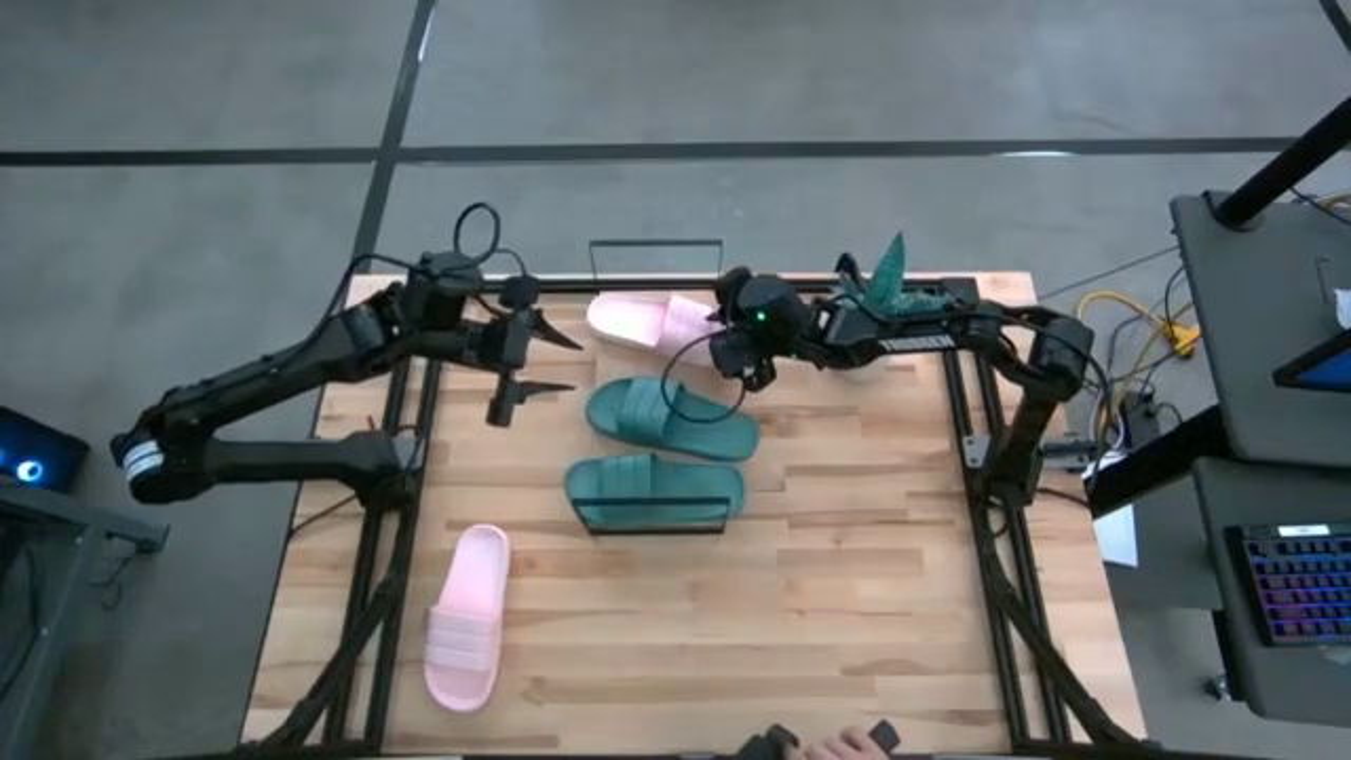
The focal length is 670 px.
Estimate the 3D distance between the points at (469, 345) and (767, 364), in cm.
44.6
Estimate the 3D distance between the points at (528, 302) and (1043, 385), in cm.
57.8
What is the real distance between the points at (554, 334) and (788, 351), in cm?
31.3
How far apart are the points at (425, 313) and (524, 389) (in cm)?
14.5
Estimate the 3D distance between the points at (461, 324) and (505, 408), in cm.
11.0
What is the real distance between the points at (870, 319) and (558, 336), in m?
0.387
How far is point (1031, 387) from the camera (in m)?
0.714
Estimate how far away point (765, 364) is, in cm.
101.3
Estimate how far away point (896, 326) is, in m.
0.795
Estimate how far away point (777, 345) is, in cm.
91.7
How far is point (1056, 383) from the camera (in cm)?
69.0
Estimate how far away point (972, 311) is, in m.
0.729
